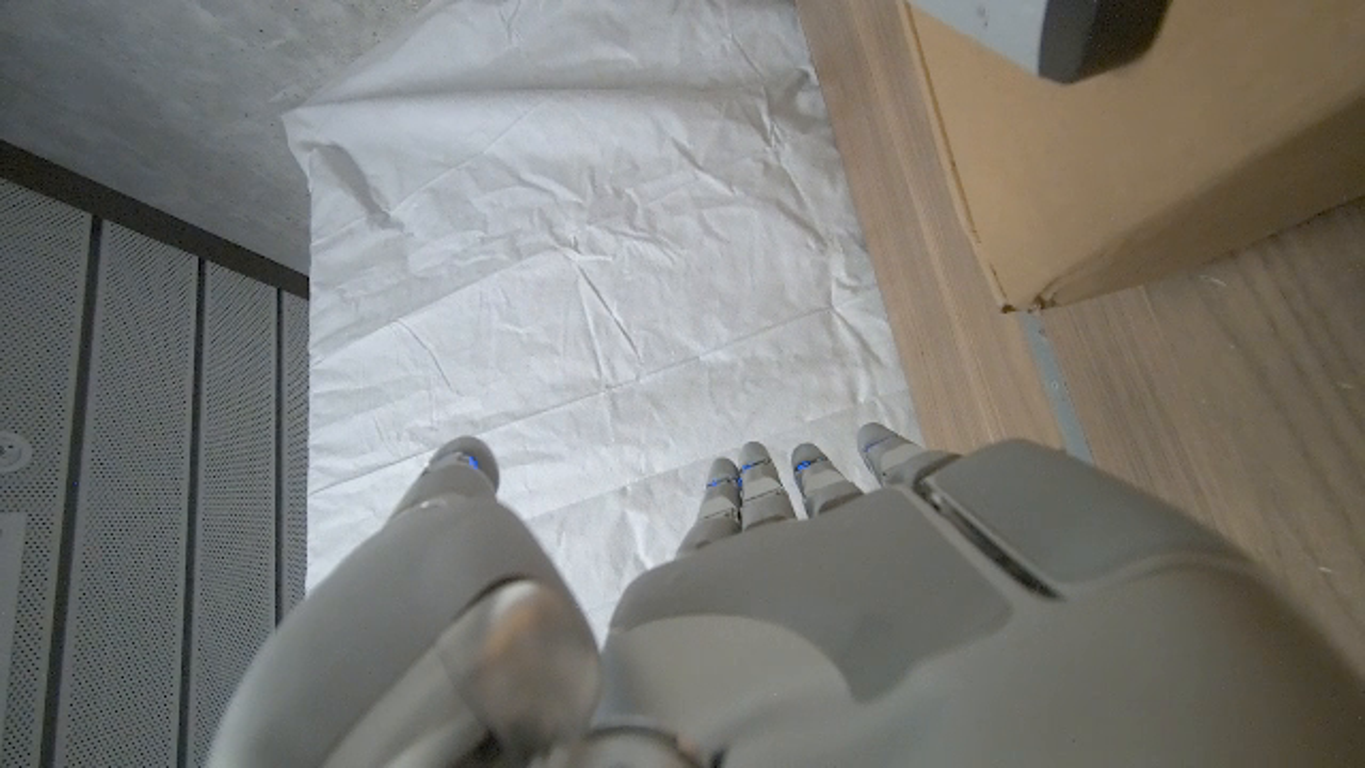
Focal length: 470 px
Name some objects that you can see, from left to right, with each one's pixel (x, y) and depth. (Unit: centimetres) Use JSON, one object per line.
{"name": "gray perforated metal panel", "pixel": [235, 513], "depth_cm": 118.1}
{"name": "gray perforated metal panel", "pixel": [295, 329], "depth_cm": 143.5}
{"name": "white crumpled sheet", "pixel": [615, 248], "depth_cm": 62.3}
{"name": "cardboard box", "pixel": [1242, 122], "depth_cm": 7.4}

